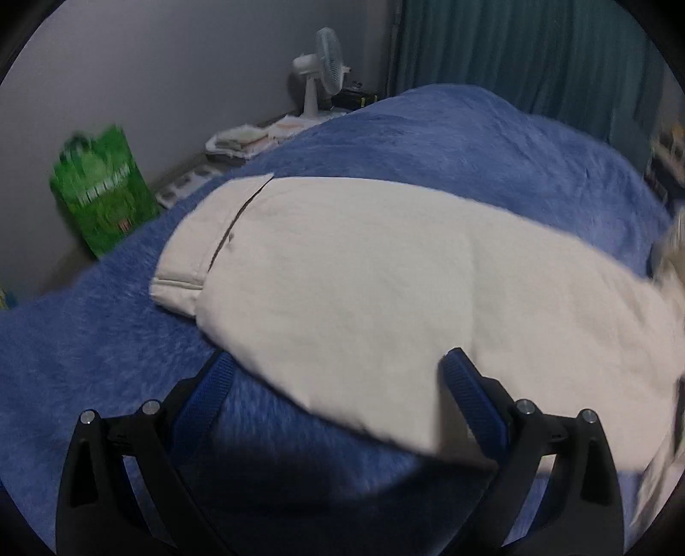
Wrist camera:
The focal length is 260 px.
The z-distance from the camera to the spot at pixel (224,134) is 100.3 cm.
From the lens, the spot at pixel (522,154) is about 35.4 cm away.
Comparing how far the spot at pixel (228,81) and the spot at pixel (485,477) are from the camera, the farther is the spot at pixel (228,81).
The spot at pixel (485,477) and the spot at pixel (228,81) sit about 140.9 cm from each other.
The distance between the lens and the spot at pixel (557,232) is 15.6 cm.
